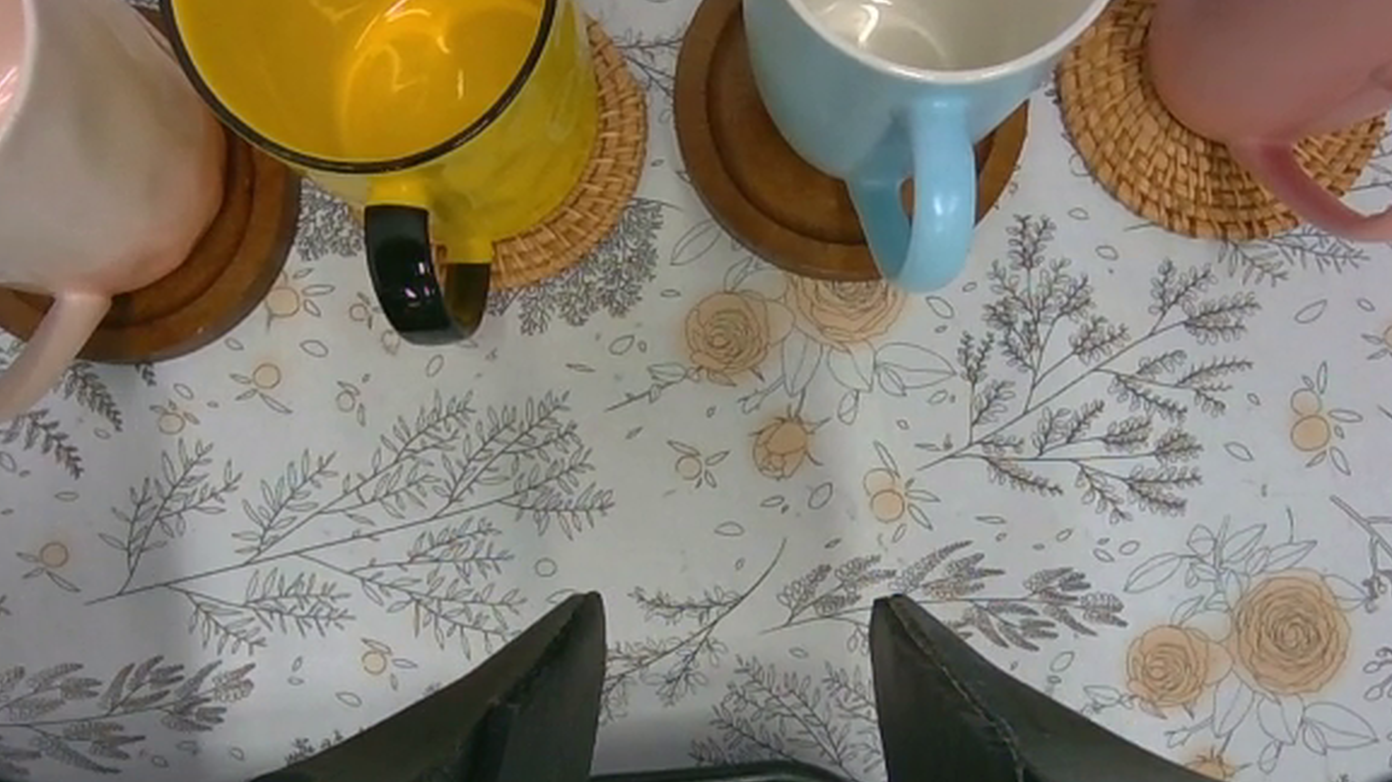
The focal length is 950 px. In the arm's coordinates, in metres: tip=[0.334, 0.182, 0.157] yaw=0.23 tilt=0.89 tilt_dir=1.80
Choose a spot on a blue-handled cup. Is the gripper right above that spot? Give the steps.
Blue-handled cup: at (927, 8)
Going straight down, the gripper lands at: (743, 569)
Gap right in the picture: about 0.055 m
Gap up in the picture: about 0.165 m
Picture right, in the arm's axes = (cos(yaw), sin(yaw)) = (cos(0.23), sin(0.23)) = (0.974, 0.228)
Picture up, in the arm's axes = (-sin(yaw), cos(yaw)) = (-0.228, 0.974)
Move = gap right * picture right + gap up * picture up = 0.055 * (0.974, 0.228) + 0.165 * (-0.228, 0.974) = (0.016, 0.173) m
New position = tip + move = (0.334, 0.182) + (0.016, 0.173) = (0.350, 0.355) m
Length of the move = sqrt(0.016^2 + 0.173^2) = 0.174 m
Lined up (within 0.02 m)? 0.174 >= 0.02, so no
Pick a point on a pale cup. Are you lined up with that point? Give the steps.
Pale cup: at (47, 104)
Going straight down, the gripper lands at: (743, 569)
Gap right in the picture: about -0.152 m
Gap up in the picture: about 0.107 m
Picture right, in the arm's axes = (cos(yaw), sin(yaw)) = (cos(0.23), sin(0.23)) = (0.974, 0.228)
Picture up, in the arm's axes = (-sin(yaw), cos(yaw)) = (-0.228, 0.974)
Move = gap right * picture right + gap up * picture up = -0.152 * (0.974, 0.228) + 0.107 * (-0.228, 0.974) = (-0.172, 0.070) m
New position = tip + move = (0.334, 0.182) + (-0.172, 0.070) = (0.162, 0.252) m
Length of the move = sqrt((-0.172)^2 + 0.070^2) = 0.186 m
Lined up (within 0.02 m)? 0.186 >= 0.02, so no
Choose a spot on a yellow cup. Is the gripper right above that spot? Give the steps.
Yellow cup: at (360, 32)
Going straight down, the gripper lands at: (743, 569)
Gap right in the picture: about -0.112 m
Gap up in the picture: about 0.159 m
Picture right, in the arm's axes = (cos(yaw), sin(yaw)) = (cos(0.23), sin(0.23)) = (0.974, 0.228)
Picture up, in the arm's axes = (-sin(yaw), cos(yaw)) = (-0.228, 0.974)
Move = gap right * picture right + gap up * picture up = -0.112 * (0.974, 0.228) + 0.159 * (-0.228, 0.974) = (-0.145, 0.129) m
New position = tip + move = (0.334, 0.182) + (-0.145, 0.129) = (0.189, 0.311) m
Length of the move = sqrt((-0.145)^2 + 0.129^2) = 0.194 m
Lined up (within 0.02 m)? 0.194 >= 0.02, so no
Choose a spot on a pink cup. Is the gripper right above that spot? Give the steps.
Pink cup: at (1301, 20)
Going straight down, the gripper lands at: (743, 569)
Gap right in the picture: about 0.130 m
Gap up in the picture: about 0.131 m
Picture right, in the arm's axes = (cos(yaw), sin(yaw)) = (cos(0.23), sin(0.23)) = (0.974, 0.228)
Picture up, in the arm's axes = (-sin(yaw), cos(yaw)) = (-0.228, 0.974)
Move = gap right * picture right + gap up * picture up = 0.130 * (0.974, 0.228) + 0.131 * (-0.228, 0.974) = (0.097, 0.157) m
New position = tip + move = (0.334, 0.182) + (0.097, 0.157) = (0.431, 0.339) m
Length of the move = sqrt(0.097^2 + 0.157^2) = 0.185 m
Lined up (within 0.02 m)? 0.185 >= 0.02, so no
